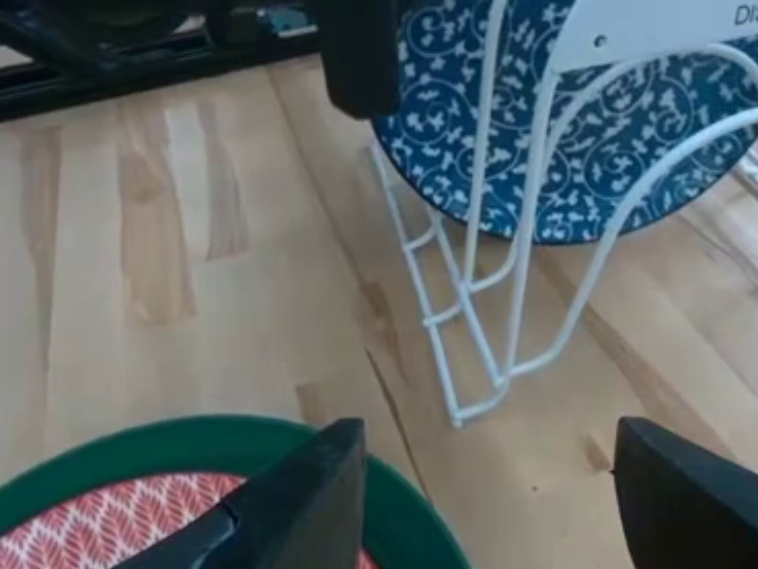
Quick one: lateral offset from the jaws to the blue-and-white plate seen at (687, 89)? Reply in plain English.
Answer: Something like 0.115 meters right.
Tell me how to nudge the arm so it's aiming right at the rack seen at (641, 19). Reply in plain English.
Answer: Move the gripper 0.052 meters right and 0.075 meters up.
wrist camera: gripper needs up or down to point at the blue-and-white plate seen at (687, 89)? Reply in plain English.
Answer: Up, in the camera frame.
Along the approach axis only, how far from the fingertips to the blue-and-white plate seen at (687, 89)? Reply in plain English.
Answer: Approximately 0.285 meters.
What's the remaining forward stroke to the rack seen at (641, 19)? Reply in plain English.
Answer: 0.147 meters forward.
